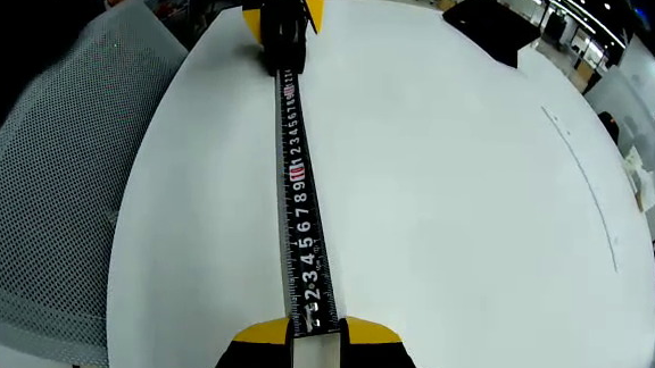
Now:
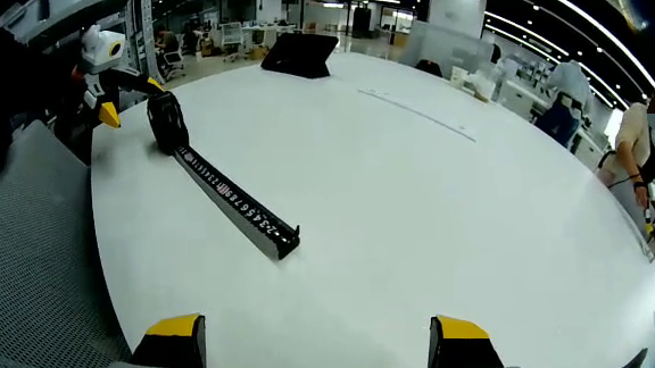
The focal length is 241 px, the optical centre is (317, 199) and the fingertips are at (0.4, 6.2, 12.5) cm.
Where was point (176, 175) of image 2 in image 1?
[264, 103]
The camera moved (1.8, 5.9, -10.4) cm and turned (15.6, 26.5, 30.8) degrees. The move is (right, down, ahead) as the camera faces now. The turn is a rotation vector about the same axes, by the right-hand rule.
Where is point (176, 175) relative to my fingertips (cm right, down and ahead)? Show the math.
Same point in image 1: (264, 103)
Lens distortion: too large to triangulate
Depth by eye: about 26.9 cm
Right of the camera: about -17.9 cm
Down from the camera: about -3.1 cm
From the fingertips = (right, down, depth) - fingertips = (-17.9, -3.1, 26.9) - (0.4, 6.2, 12.5) = (-18.3, -9.3, 14.4) cm
Between the fingers? no
